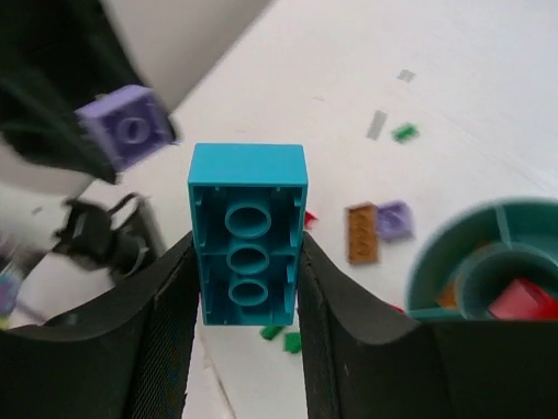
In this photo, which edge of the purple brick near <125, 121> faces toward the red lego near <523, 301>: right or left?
right

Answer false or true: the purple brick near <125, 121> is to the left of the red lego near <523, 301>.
true

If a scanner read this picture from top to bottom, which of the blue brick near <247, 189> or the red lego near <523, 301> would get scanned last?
the red lego

